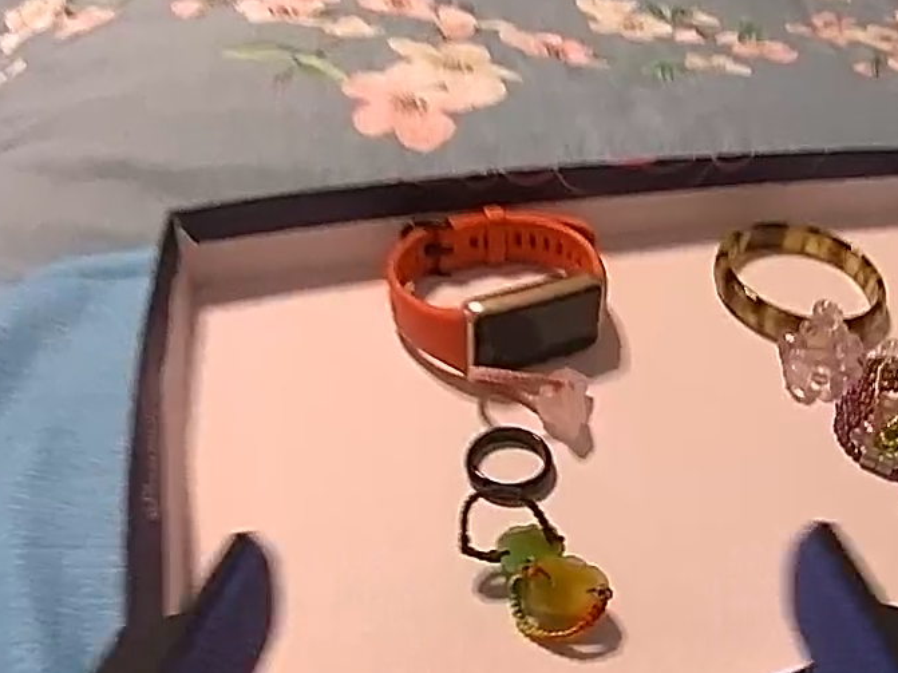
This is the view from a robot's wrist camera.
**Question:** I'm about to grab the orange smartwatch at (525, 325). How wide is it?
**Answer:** The orange smartwatch at (525, 325) measures 62 millimeters across.

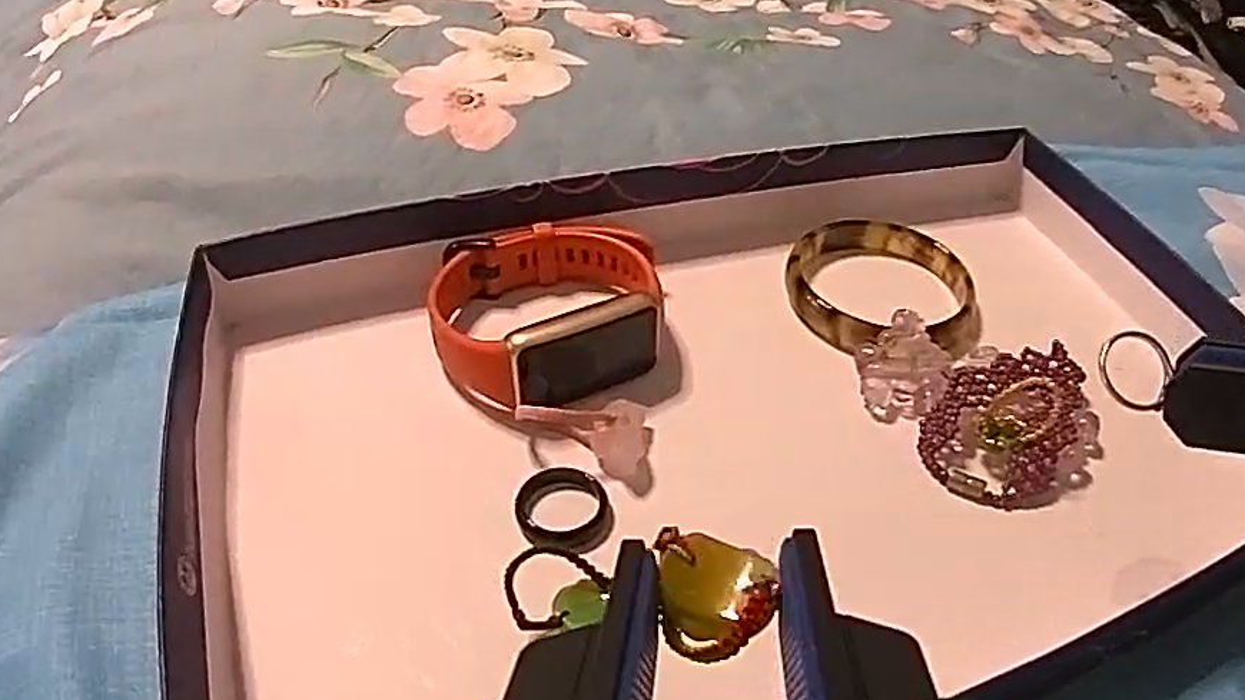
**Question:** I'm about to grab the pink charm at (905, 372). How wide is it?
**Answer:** The pink charm at (905, 372) measures 27 millimeters across.

